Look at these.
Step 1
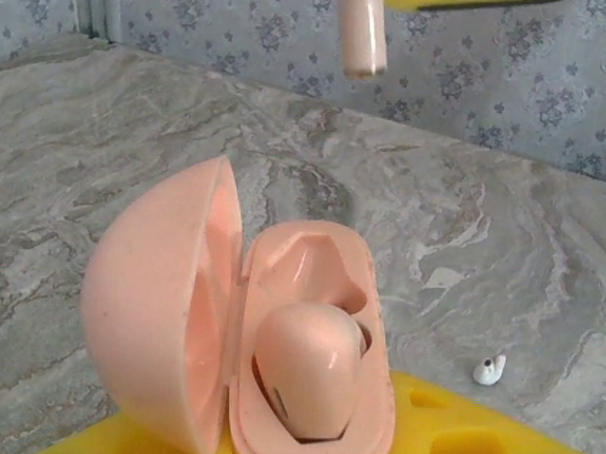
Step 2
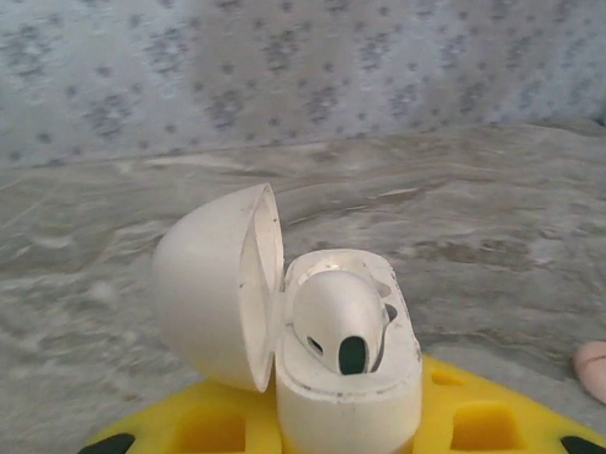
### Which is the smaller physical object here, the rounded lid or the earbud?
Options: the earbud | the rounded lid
the earbud

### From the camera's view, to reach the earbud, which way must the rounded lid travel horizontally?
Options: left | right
right

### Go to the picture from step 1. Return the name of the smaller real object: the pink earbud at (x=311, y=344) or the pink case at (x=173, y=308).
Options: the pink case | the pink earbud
the pink earbud

